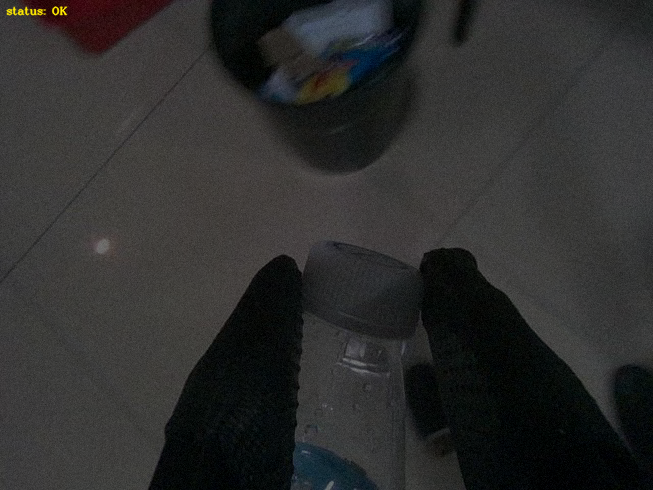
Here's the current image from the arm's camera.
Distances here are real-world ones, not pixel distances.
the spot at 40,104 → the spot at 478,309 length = 1021mm
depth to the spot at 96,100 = 816mm
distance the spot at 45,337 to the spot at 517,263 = 817mm
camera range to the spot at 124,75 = 816mm
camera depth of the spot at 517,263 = 642mm
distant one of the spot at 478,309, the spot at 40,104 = The spot at 40,104
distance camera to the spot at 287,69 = 543mm
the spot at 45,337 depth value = 733mm
